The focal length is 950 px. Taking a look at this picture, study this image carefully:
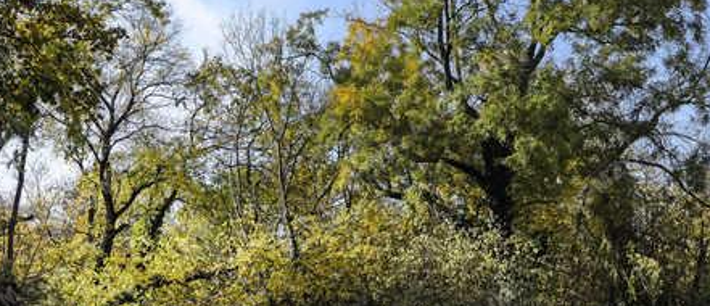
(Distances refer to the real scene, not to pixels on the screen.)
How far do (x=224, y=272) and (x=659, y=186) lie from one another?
11.2 m

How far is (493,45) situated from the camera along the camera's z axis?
24.8 meters

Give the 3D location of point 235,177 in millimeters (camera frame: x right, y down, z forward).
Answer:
(-3548, 732, 28441)

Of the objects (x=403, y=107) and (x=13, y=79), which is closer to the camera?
(x=13, y=79)

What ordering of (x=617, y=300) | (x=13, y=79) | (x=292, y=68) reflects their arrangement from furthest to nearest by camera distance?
(x=292, y=68) → (x=617, y=300) → (x=13, y=79)

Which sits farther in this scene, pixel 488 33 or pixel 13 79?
pixel 488 33

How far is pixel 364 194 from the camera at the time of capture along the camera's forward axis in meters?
27.0

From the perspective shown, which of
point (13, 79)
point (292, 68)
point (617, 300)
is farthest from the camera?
point (292, 68)

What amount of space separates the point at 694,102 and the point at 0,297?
17427 millimetres

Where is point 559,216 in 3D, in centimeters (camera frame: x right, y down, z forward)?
(543, 168, 2503)

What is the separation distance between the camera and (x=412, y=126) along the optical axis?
2409 centimetres

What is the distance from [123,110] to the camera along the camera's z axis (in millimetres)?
26868

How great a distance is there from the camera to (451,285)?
22.8m

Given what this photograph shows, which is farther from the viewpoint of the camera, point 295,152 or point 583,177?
point 295,152

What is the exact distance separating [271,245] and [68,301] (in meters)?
5.08

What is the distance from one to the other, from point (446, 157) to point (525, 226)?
2957 mm

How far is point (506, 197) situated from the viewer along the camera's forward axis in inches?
1007

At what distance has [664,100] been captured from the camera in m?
23.5

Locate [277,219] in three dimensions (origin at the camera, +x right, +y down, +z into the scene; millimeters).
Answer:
(-2157, 1865, 26749)

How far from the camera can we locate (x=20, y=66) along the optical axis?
12941 millimetres

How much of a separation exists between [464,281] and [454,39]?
6698 millimetres

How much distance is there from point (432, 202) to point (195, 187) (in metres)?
7.65

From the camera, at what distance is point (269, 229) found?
25.7 m
